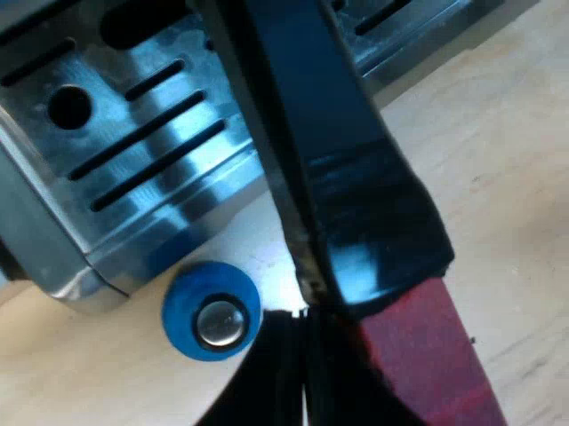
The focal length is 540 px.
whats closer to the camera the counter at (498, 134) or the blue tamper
the blue tamper
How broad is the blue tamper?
48 millimetres
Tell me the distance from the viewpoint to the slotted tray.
227 millimetres
